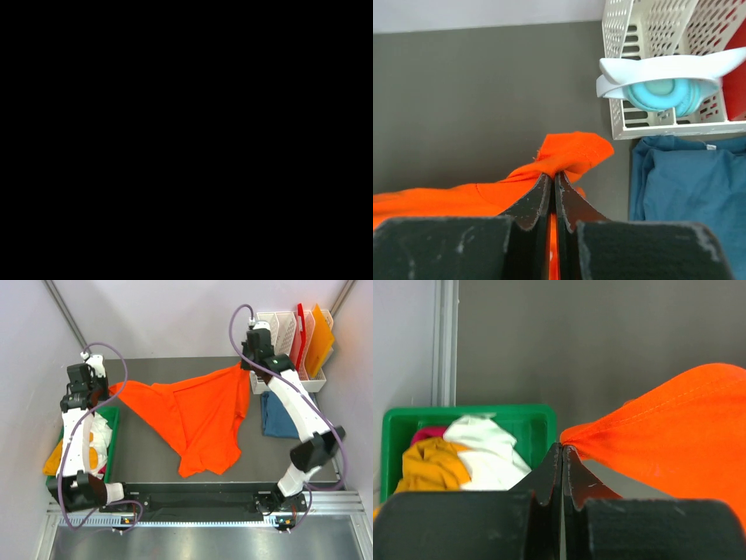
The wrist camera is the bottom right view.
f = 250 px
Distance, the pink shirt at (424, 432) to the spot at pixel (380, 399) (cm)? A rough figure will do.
Roughly 7 centimetres
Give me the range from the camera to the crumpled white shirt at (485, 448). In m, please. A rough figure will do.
Roughly 0.38 metres
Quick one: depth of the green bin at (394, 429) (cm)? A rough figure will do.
Roughly 35 centimetres
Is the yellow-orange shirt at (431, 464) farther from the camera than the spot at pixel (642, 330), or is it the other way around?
The spot at pixel (642, 330)
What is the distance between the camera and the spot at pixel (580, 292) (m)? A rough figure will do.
Roughly 0.41 metres
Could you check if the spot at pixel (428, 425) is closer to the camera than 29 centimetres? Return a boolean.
False
